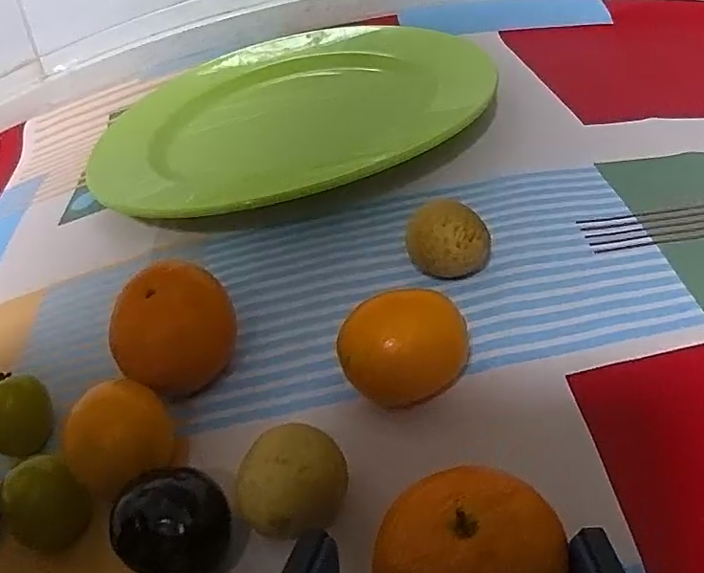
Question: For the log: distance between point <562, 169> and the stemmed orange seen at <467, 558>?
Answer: 19.1 centimeters

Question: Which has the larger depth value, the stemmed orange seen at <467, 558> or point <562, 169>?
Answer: Point <562, 169>

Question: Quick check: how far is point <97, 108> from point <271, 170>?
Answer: 21.7 centimeters

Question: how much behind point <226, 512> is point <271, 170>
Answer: 13.8 centimeters

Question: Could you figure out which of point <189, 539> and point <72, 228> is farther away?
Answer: Point <72, 228>

